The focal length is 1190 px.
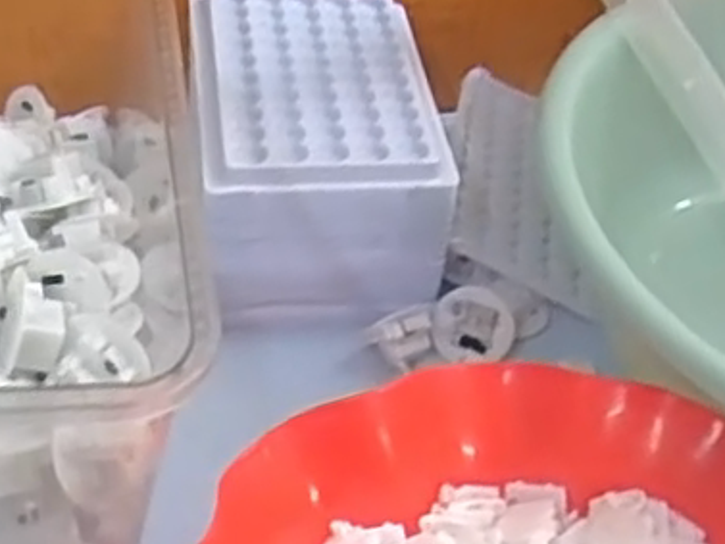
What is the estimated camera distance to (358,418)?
38.5 centimetres

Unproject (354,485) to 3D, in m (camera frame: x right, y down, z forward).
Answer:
(-0.003, 0.068, 0.383)

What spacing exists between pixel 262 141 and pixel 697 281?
0.189 m

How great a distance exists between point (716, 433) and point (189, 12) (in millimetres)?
282

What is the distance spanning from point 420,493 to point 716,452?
0.313 feet

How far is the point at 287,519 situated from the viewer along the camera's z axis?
1.198 feet

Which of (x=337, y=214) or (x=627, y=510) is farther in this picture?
(x=337, y=214)

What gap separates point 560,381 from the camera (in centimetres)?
39.5

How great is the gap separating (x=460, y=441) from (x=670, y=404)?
0.228 ft

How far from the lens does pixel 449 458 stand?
392 mm

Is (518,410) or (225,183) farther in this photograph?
(225,183)

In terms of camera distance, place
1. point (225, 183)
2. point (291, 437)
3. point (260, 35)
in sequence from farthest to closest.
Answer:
point (260, 35), point (225, 183), point (291, 437)

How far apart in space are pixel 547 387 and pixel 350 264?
4.52 inches

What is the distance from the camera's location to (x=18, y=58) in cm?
54.1

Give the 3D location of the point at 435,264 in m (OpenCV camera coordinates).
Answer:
(0.030, -0.003, 0.487)

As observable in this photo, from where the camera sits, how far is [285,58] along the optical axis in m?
0.493

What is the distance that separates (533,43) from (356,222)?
0.590 feet

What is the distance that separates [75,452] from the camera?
313mm

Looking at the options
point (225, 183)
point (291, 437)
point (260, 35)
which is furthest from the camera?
point (260, 35)

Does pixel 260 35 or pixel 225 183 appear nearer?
pixel 225 183

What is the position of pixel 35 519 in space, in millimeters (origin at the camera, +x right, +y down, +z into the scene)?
(-94, 71, 339)

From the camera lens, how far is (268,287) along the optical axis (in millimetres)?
473

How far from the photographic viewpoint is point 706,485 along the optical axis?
390mm
